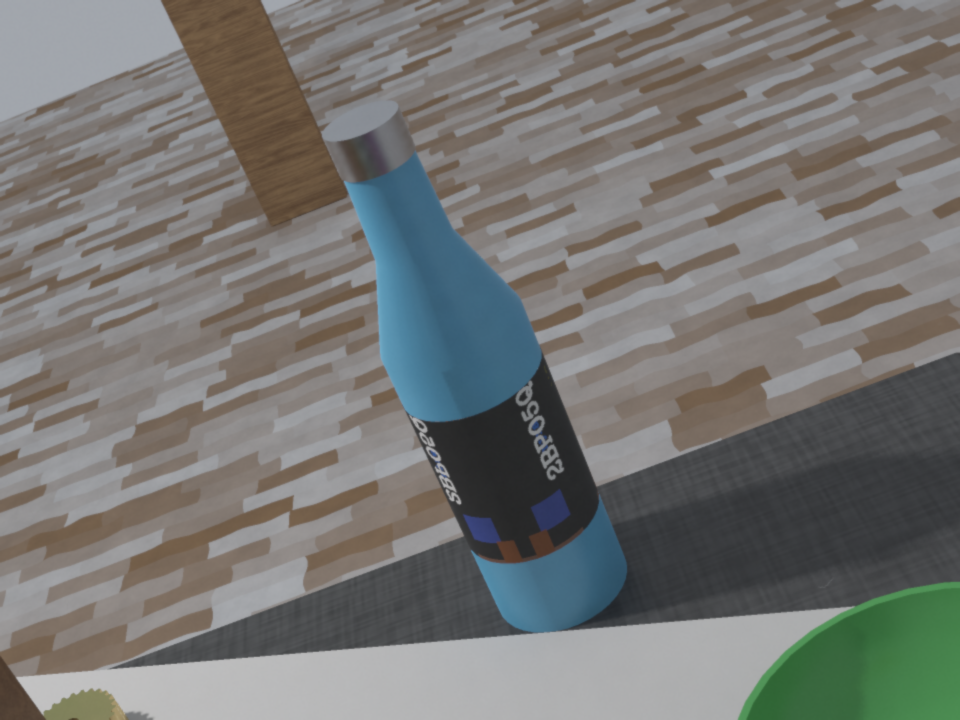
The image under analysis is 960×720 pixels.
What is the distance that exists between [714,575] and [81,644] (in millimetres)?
1741

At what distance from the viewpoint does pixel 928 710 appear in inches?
19.92

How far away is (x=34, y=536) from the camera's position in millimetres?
2494

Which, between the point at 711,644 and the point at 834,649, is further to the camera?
the point at 711,644

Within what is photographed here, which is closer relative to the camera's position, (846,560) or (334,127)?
(334,127)

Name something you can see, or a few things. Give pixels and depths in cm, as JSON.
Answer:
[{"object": "bottle", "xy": [477, 389], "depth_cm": 55.6}]

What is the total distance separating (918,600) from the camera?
0.511m

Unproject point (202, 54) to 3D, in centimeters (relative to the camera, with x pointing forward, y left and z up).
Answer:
(305.9, 58.1, 63.9)

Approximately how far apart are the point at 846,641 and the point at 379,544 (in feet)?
5.364

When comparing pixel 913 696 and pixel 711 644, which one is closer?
pixel 913 696

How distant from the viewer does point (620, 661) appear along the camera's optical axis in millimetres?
590

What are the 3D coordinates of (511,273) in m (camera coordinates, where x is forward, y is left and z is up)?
(2.671, -0.058, 0.158)

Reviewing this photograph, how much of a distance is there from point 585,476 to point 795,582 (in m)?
0.095

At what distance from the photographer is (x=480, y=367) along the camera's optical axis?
553 millimetres

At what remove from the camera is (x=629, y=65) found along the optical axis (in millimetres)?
3308

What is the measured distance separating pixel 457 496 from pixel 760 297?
69.92 inches

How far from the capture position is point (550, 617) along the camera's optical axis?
2.017 ft

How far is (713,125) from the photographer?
288.7 cm
